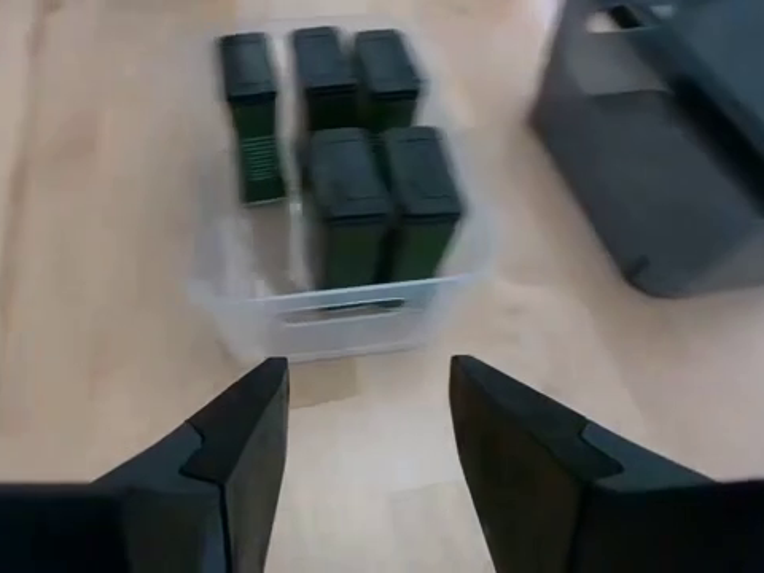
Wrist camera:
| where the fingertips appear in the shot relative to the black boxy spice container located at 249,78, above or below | below |
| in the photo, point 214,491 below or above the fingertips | below |
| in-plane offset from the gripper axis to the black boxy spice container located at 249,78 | 46 mm left / 64 mm up |
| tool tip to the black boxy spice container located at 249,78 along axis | 195 mm |
